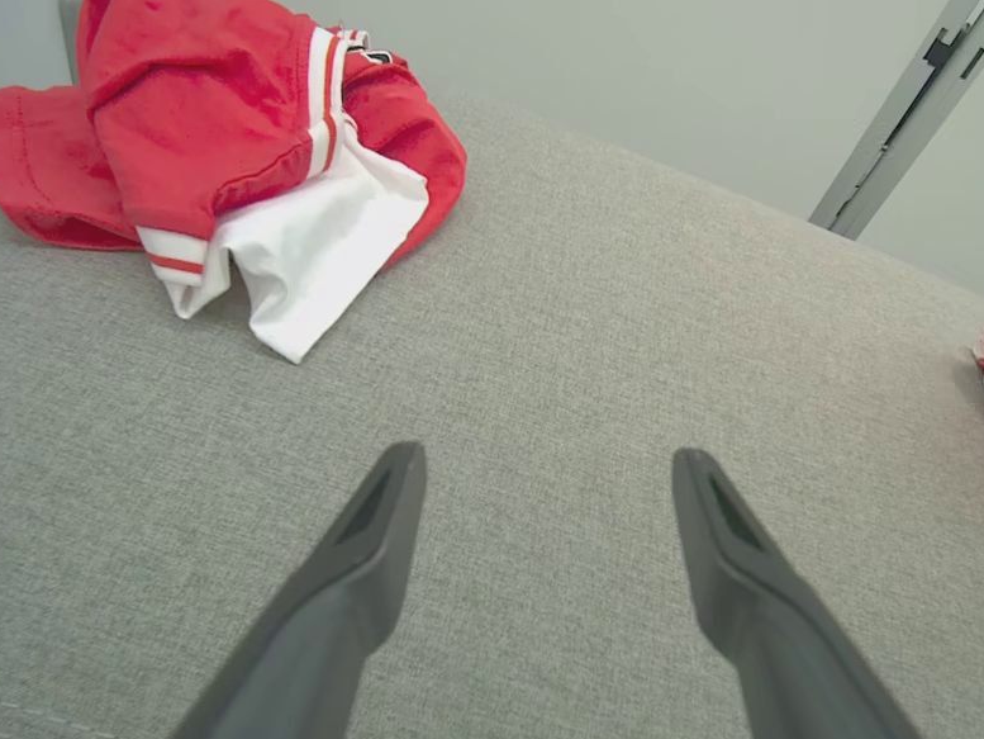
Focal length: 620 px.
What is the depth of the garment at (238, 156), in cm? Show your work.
Physical size ~ 15.2 cm
Opposite edges: (78, 68), (408, 249)
Size in pixels = sqrt((408 - 78)**2 + (249 - 68)**2) = 376 px
Depth = focal length * physical size / size in pixels = 620 * 15.2 / 376 = 25.1 cm
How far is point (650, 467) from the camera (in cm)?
24.5
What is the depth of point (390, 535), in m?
0.085
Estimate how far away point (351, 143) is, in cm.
28.0
